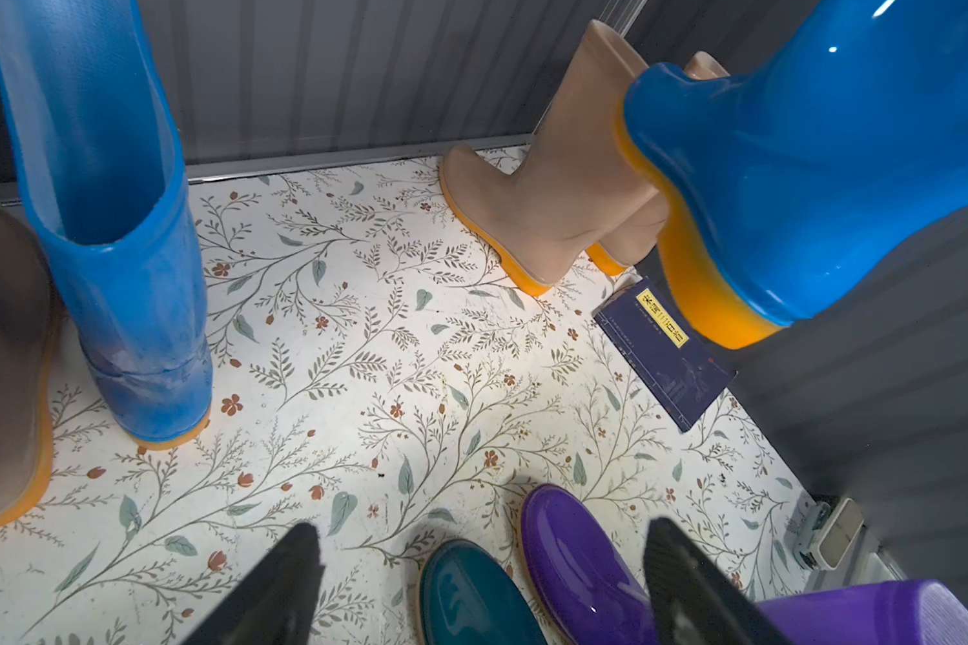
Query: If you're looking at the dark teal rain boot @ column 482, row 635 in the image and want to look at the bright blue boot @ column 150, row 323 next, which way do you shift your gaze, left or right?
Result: left
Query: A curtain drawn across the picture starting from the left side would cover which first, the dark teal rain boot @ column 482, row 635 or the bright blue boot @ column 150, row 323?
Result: the bright blue boot
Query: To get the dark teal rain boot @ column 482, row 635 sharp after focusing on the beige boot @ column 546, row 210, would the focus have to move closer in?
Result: yes
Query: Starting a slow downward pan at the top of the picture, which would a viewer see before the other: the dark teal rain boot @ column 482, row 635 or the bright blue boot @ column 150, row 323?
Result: the bright blue boot
